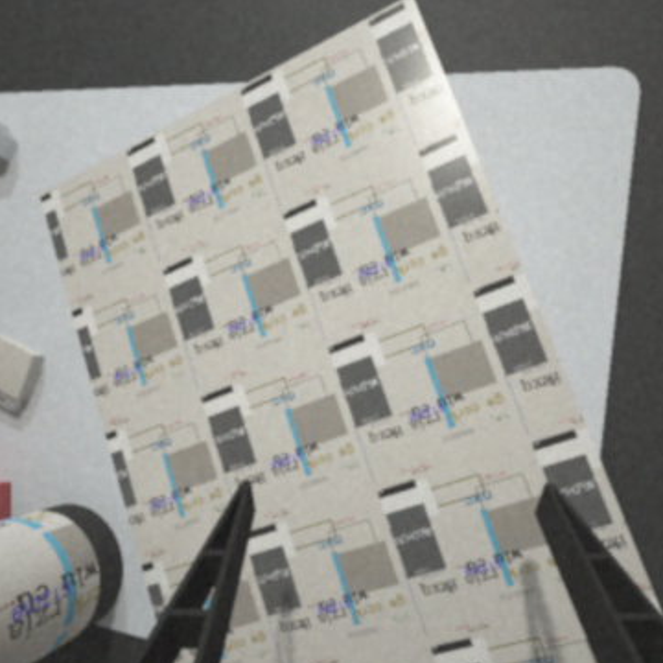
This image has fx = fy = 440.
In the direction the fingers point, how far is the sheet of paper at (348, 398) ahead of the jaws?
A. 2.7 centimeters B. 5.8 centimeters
B. 5.8 centimeters
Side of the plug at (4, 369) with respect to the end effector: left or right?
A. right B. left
B. left
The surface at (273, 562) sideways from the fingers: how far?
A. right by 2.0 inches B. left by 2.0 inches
B. left by 2.0 inches
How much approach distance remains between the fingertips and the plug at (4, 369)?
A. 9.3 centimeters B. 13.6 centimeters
A. 9.3 centimeters
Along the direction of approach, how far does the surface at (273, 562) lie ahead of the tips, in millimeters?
22 millimeters
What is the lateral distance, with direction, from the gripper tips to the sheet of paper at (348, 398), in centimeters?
left by 1.6 centimeters
